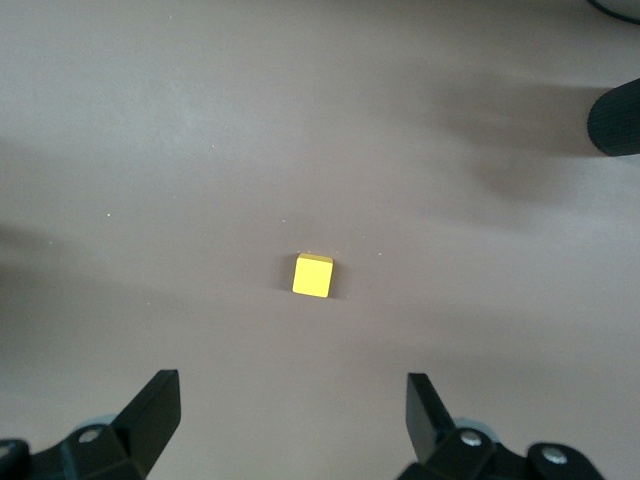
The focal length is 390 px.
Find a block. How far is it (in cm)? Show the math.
Pixel: (312, 275)
Opposite edges: (309, 295), (316, 255)
Span in the image = √((316 - 309)² + (295 - 255)²) = 41 px
True span ≈ 5.5 cm
Distance = focal length · true span / span in the image = 390 · 5.5 / 41 = 52.3 cm
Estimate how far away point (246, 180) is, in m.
0.569
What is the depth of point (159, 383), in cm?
13.5
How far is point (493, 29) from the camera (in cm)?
53.6
